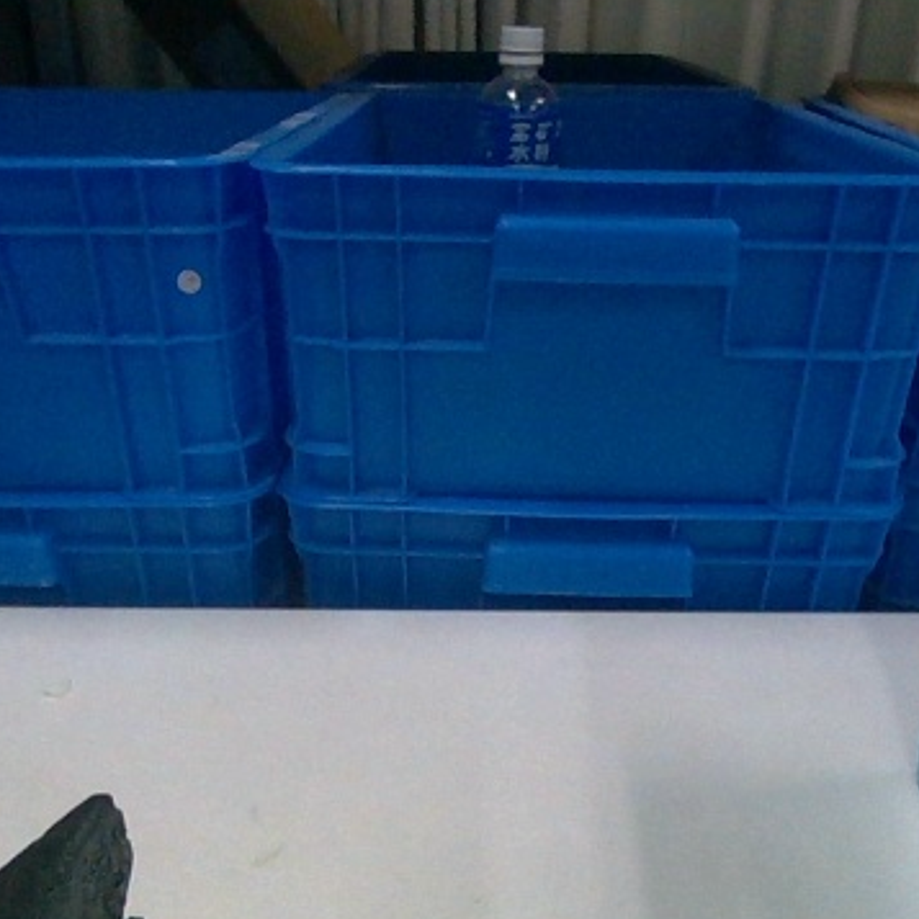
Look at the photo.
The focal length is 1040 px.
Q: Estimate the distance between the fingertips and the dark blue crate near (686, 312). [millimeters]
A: Right now, the dark blue crate near (686, 312) is 411 mm from the gripper tips.
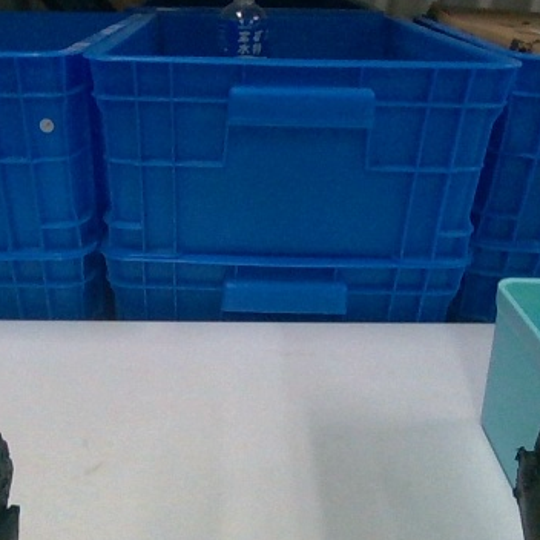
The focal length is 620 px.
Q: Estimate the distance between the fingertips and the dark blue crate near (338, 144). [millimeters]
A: Right now, the dark blue crate near (338, 144) is 410 mm from the gripper tips.
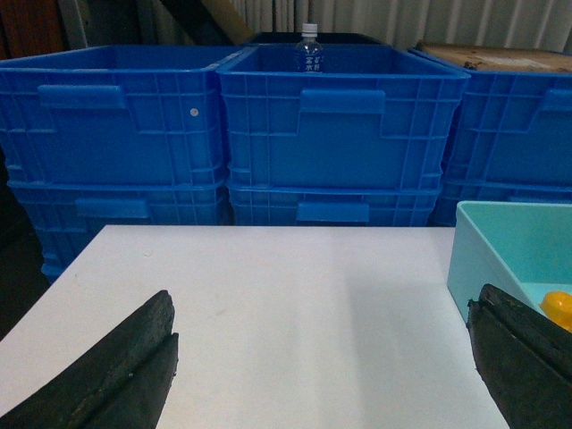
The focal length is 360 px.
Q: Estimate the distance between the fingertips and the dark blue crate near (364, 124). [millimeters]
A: Right now, the dark blue crate near (364, 124) is 411 mm from the gripper tips.
